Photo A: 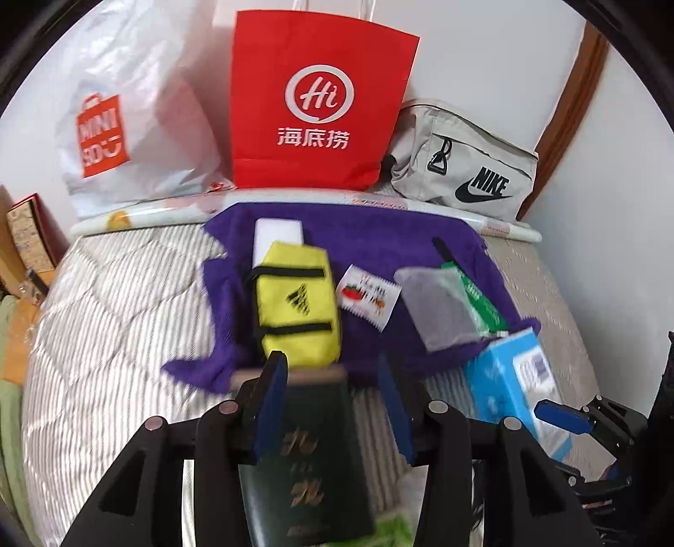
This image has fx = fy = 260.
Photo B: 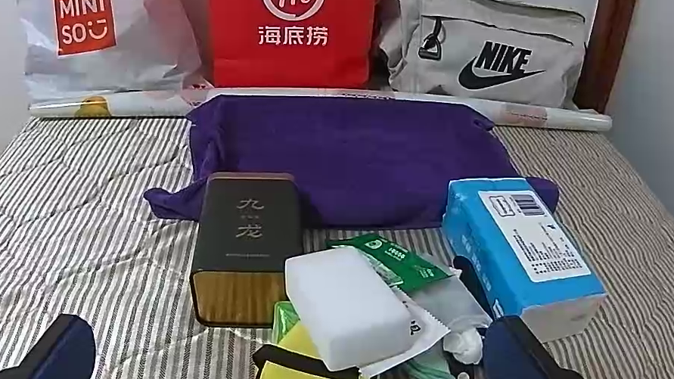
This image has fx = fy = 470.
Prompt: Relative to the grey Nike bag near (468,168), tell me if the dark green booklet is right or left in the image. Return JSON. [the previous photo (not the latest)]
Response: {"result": "left"}

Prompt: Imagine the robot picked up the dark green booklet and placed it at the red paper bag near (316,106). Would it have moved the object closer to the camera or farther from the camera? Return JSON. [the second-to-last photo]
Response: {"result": "farther"}

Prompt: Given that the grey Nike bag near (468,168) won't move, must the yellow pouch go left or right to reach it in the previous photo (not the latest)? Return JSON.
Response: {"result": "right"}

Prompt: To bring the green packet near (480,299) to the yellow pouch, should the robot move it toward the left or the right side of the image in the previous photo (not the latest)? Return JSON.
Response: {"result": "left"}

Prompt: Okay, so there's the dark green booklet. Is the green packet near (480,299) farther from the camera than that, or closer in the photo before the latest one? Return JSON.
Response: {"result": "farther"}

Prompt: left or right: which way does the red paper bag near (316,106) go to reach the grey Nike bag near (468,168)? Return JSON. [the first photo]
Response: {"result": "right"}

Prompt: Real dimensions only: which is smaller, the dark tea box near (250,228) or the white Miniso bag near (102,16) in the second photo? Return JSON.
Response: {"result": "dark tea box"}

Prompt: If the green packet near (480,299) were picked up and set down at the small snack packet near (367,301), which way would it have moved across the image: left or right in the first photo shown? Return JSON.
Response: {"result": "left"}

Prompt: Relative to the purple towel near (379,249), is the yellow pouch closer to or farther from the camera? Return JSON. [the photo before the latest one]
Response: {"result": "closer"}

